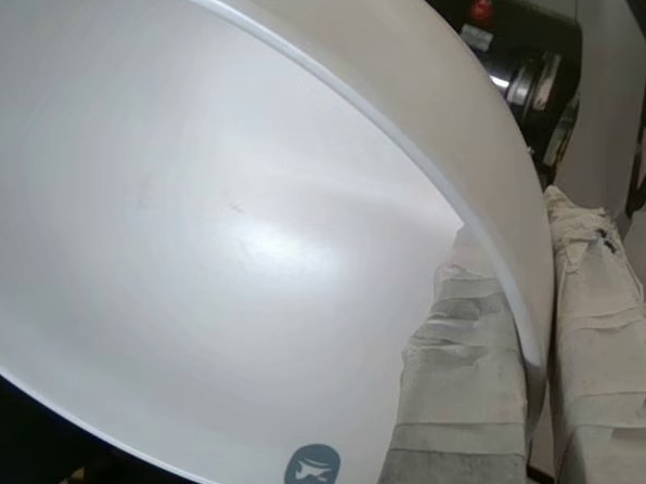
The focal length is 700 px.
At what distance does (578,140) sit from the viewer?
35.74 inches

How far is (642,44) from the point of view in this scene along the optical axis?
2.626 ft

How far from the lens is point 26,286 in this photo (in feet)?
0.50

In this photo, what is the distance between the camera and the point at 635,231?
1.24m

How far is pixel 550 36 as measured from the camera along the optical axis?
2.780 feet

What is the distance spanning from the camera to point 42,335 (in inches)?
6.12

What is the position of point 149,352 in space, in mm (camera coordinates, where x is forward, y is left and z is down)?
(159, 36, 24)

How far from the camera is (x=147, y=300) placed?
0.528 ft

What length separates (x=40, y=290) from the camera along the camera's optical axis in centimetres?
15.4

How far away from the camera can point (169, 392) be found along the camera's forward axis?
0.16 m

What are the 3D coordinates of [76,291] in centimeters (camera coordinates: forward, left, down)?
(15.6, 4.9, 1.0)

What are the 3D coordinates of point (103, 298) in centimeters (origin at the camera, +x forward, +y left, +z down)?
(15.8, 4.4, 1.2)
